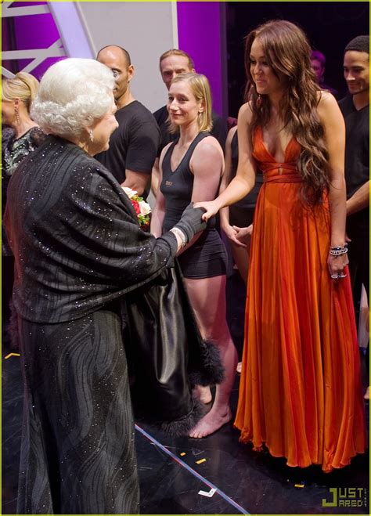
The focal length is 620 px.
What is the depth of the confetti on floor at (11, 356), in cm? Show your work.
Edges: (4, 357), (19, 354)
Physical size: about 11.4 cm
Size in the image = sqrt((19 - 4)^2 + (357 - 354)^2) = 15 px
Distance = focal length * physical size / size in the image = 620 * 11.4 / 15 = 471.2 cm
